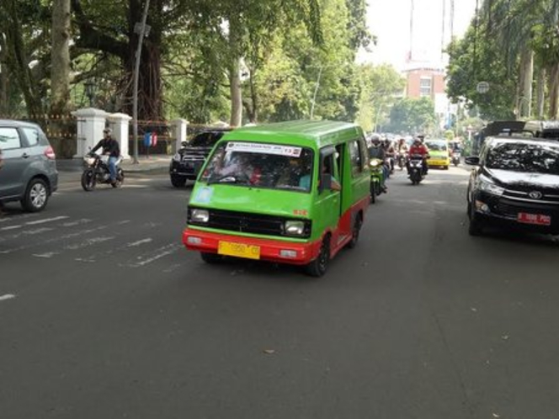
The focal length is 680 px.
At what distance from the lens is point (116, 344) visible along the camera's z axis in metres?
5.22

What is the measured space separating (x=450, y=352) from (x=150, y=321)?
2521mm

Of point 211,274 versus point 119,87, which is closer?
point 211,274

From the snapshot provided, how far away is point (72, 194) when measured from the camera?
16.0m

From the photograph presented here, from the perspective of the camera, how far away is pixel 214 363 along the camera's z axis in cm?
488

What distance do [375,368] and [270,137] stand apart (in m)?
3.92

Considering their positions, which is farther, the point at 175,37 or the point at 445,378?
the point at 175,37

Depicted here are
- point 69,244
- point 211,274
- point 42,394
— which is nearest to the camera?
point 42,394

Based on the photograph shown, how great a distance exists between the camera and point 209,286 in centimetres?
723

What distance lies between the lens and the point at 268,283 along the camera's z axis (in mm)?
7506

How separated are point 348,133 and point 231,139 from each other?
6.88ft

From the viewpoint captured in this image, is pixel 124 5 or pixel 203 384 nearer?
pixel 203 384

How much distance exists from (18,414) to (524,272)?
6822 mm

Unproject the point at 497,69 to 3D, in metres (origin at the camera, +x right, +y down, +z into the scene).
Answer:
(16.03, -10.33, 49.91)

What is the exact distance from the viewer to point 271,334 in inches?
222

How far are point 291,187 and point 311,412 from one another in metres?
3.93

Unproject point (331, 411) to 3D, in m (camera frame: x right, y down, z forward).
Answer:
(0.31, 1.23, 4.13)

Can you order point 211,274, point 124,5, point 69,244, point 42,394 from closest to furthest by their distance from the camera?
point 42,394, point 211,274, point 69,244, point 124,5

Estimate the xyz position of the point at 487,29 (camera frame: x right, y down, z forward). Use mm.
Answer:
(4754, -4120, 15460)

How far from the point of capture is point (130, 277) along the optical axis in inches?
296

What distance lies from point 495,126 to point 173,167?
20.5m

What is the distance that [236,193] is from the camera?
304 inches

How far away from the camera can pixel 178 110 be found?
47.7 metres
